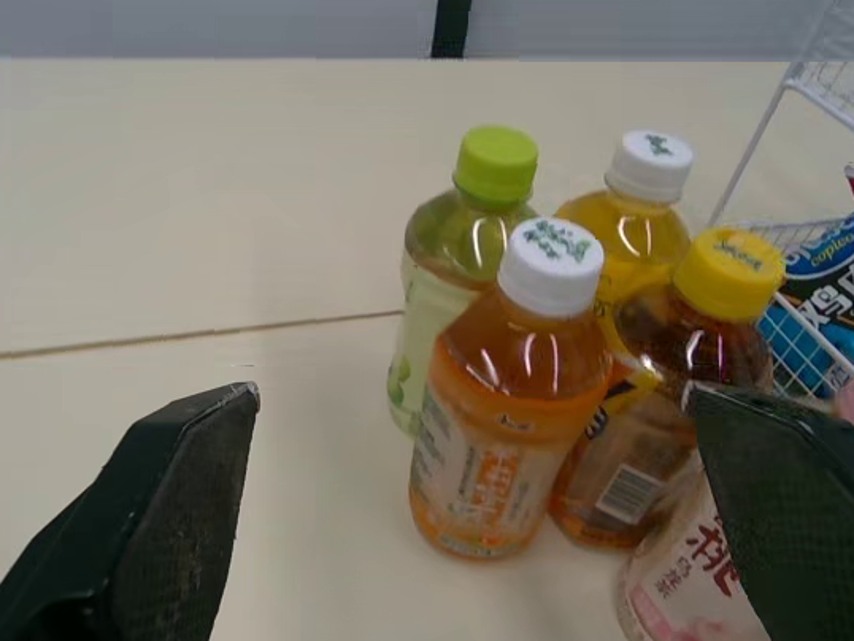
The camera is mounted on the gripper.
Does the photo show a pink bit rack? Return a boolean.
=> False
Does the white-capped orange bottle seen at [505, 421] fit in 100mm of space side to side? Return a boolean.
=> True
